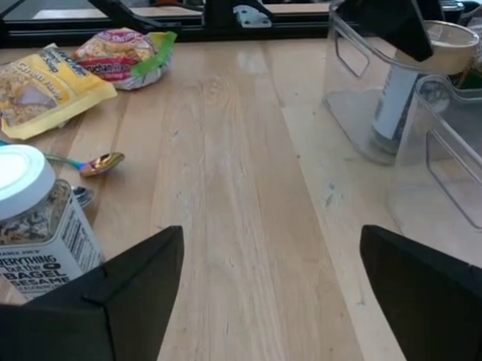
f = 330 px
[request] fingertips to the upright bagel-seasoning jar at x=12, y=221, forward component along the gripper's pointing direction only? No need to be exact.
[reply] about 5 centimeters
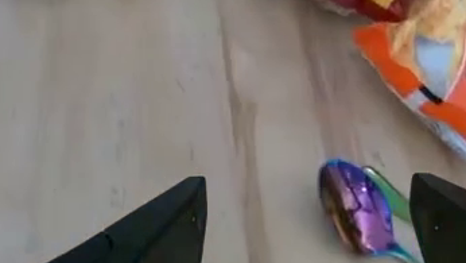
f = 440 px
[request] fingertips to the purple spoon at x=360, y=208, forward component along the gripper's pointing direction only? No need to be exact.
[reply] about 8 centimeters
